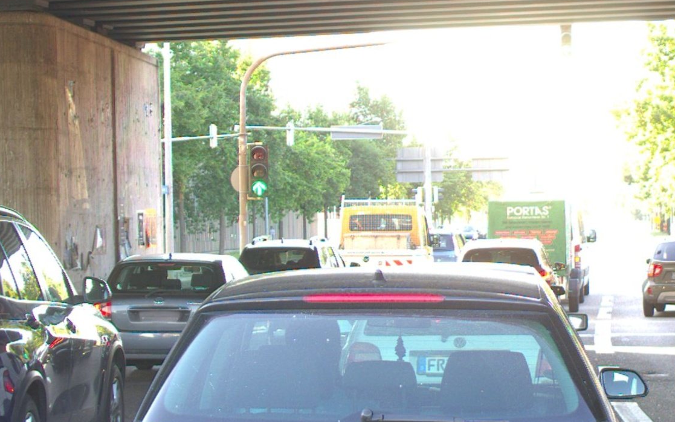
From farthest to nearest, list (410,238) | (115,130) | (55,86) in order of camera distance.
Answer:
(410,238) > (115,130) > (55,86)

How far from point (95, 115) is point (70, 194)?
194cm

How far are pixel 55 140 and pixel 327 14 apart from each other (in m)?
5.67

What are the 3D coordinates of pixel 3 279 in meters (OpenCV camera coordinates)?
(-1.72, 0.35, 10.73)

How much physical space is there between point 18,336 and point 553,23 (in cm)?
2567

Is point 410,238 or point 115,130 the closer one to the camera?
point 115,130

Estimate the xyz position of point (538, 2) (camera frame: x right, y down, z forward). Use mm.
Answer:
(3180, -3276, 32721)

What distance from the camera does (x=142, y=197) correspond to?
3490 centimetres

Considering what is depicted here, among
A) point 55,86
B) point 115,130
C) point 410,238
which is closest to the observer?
point 55,86

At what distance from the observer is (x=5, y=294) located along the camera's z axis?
419 inches

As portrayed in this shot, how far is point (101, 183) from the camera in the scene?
1256 inches

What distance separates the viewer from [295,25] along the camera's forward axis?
118 ft

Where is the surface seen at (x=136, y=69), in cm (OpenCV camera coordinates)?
(-333, -232, 3448)

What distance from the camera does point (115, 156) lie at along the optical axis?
32.9m

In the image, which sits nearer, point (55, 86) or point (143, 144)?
point (55, 86)

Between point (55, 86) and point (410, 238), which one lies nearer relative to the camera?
point (55, 86)

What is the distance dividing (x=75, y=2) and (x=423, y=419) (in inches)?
1043

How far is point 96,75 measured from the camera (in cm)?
3173

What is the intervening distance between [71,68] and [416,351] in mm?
25001

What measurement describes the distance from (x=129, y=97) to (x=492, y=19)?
6216 millimetres

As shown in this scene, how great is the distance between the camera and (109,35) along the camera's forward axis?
1282 inches

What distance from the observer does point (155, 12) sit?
109 ft

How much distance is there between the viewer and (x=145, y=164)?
115ft
